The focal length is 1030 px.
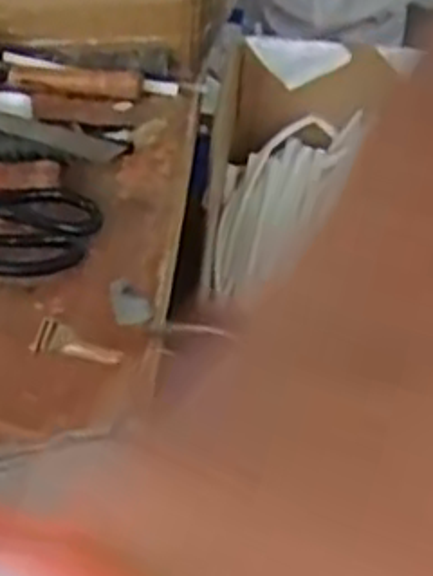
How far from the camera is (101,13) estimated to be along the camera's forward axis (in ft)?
3.424

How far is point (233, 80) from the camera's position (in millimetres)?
1034

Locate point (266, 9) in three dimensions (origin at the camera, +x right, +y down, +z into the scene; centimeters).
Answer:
(13.4, -74.1, 273.2)

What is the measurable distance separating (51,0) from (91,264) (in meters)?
0.456

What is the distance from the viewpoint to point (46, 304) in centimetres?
65.0

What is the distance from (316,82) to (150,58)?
17.4cm

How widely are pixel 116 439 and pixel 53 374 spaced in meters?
0.063

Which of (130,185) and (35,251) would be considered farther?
(130,185)

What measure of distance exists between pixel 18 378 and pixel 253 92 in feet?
1.829

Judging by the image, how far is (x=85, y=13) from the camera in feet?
3.430

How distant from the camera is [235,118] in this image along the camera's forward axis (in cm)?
106.3

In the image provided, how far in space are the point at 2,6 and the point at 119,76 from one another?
18.3cm

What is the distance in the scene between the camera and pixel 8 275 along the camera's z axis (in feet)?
2.224

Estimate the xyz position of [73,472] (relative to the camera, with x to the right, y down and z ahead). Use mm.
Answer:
(-73, 93, 527)

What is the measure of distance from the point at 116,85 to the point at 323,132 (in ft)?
0.825

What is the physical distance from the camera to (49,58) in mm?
1028

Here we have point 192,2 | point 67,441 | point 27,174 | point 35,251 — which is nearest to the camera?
point 67,441

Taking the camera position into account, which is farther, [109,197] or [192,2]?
[192,2]

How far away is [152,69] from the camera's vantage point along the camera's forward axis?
39.45 inches

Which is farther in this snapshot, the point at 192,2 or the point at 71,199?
the point at 192,2

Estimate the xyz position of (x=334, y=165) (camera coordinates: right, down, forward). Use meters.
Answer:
(0.120, -0.126, 1.065)

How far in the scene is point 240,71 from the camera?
1.030m

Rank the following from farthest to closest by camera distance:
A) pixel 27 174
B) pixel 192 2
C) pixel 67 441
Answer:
pixel 192 2 > pixel 27 174 > pixel 67 441
